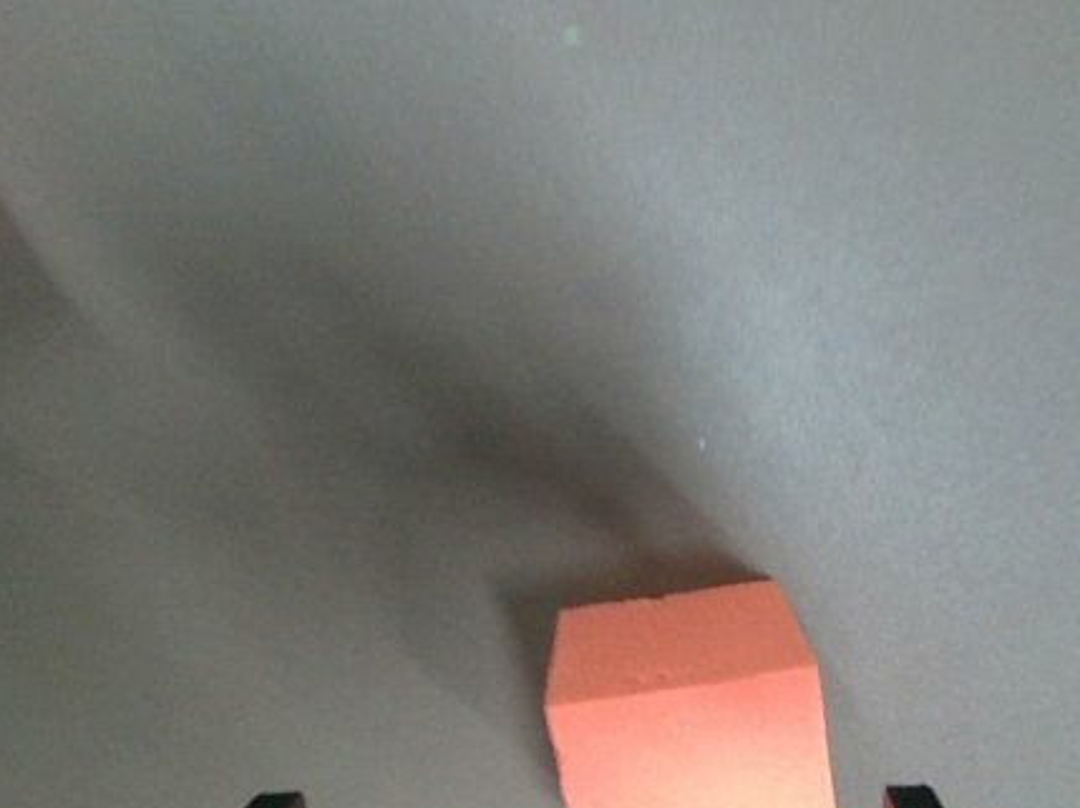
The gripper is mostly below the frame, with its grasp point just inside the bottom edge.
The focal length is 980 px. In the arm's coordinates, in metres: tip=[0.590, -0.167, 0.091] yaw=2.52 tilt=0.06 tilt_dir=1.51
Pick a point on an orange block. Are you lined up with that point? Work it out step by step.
Orange block: pixel (683, 701)
Going straight down, the gripper lands at: (602, 706)
Gap right in the image: about 0.017 m
Gap up in the image: about 0.002 m
Image right, in the arm's axes = (cos(yaw), sin(yaw)) = (cos(2.52), sin(2.52)) = (-0.813, 0.582)
Image up, in the arm's axes = (-sin(yaw), cos(yaw)) = (-0.582, -0.813)
Move = gap right * image right + gap up * image up = 0.017 * (-0.813, 0.582) + 0.002 * (-0.582, -0.813) = (-0.015, 0.008) m
Target = tip + move = (0.590, -0.167) + (-0.015, 0.008) = (0.575, -0.159) m
Length of the move = sqrt((-0.015)^2 + 0.008^2) = 0.017 m
Lined up (within 0.02 m)? 0.017 < 0.02, so yes
